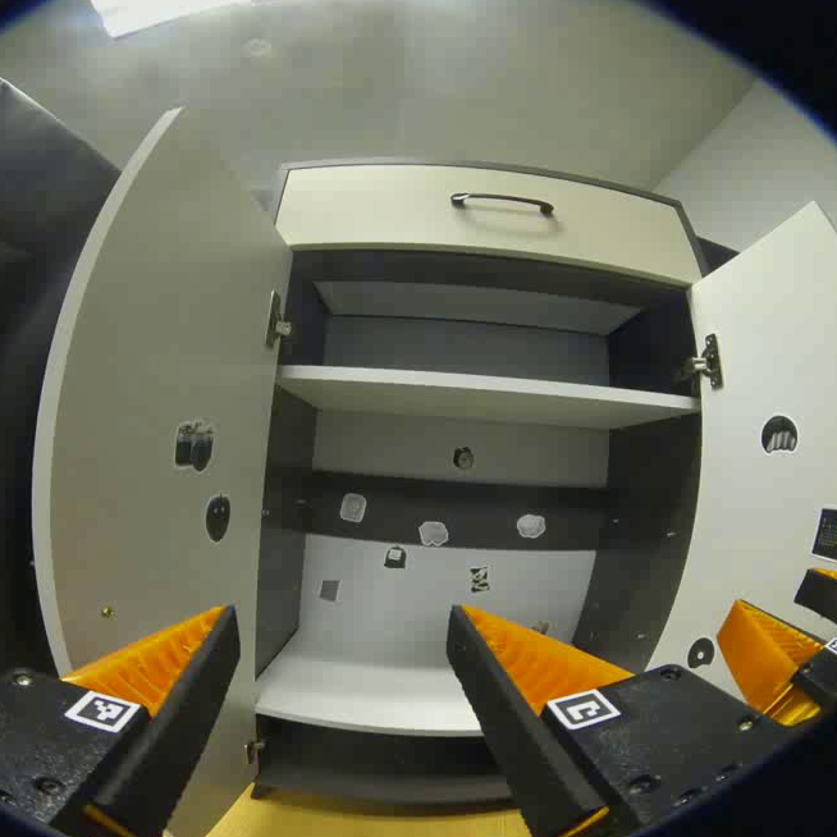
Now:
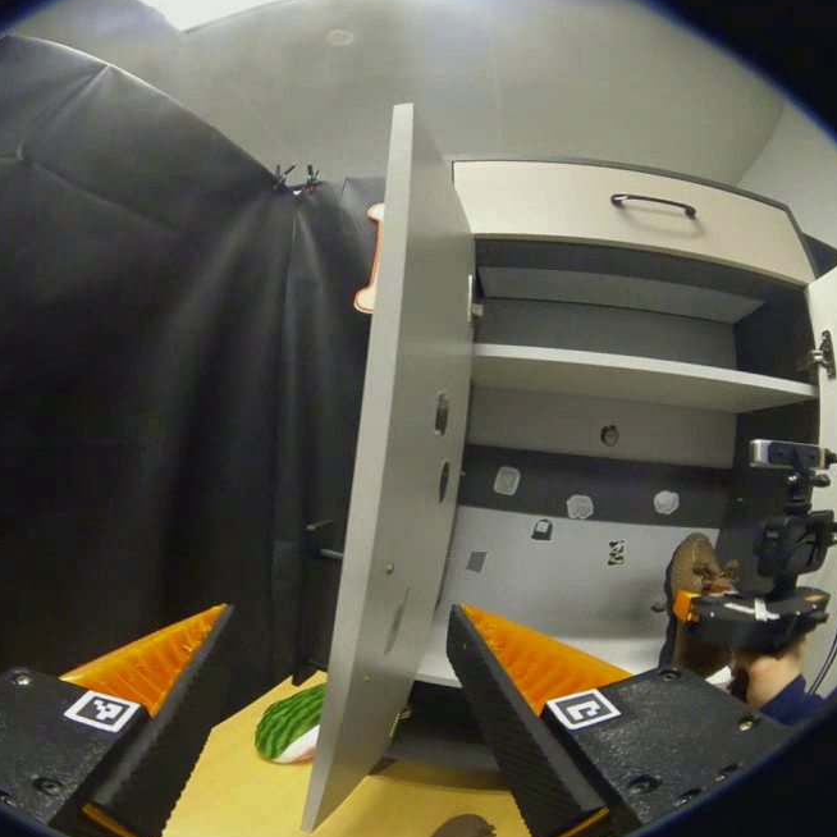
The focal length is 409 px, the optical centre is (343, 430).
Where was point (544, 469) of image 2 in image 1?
[394, 494]
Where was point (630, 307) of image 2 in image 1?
[488, 320]
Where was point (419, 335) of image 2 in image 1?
[124, 360]
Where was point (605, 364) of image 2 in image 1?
[429, 381]
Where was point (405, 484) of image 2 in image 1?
[120, 523]
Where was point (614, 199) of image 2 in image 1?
[455, 198]
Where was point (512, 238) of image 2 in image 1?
[339, 248]
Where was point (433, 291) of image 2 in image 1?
[165, 308]
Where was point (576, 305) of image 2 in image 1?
[427, 319]
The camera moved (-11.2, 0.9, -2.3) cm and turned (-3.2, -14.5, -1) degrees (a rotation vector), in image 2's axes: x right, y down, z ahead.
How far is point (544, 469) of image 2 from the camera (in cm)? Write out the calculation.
Same point in image 1: (394, 494)
Lens distortion: too large to triangulate
Estimated depth ≈ 64.7 cm
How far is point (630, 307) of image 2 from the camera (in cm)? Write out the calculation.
Same point in image 1: (488, 320)
Lens distortion: too large to triangulate
Estimated depth ≈ 57.4 cm
